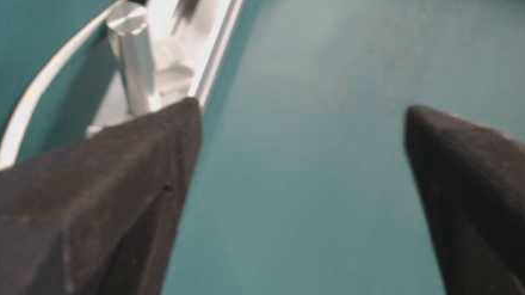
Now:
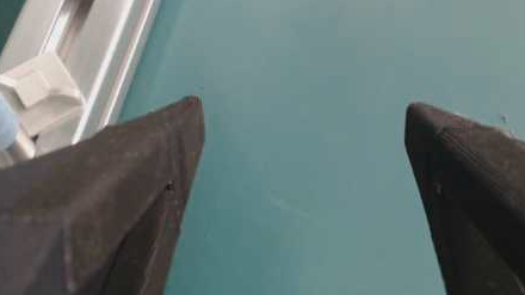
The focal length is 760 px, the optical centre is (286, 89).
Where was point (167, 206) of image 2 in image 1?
on the gripper
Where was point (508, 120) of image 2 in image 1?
hidden
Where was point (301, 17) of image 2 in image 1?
[306, 190]
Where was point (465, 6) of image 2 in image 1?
hidden
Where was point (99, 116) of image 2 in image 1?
hidden
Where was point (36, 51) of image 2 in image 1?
hidden
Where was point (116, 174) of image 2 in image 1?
on the gripper
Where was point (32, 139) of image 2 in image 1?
out of view
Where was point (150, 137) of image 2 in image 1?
on the gripper
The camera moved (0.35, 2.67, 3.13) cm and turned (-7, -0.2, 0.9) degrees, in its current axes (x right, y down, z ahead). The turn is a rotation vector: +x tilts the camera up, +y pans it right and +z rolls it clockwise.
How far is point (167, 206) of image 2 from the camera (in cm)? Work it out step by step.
Match in image 1: it moves with the camera, so can't triangulate
Depth ≈ 14.1 cm
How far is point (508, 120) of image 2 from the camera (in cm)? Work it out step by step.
Match in image 1: hidden, so can't triangulate
Depth ≈ 24.3 cm
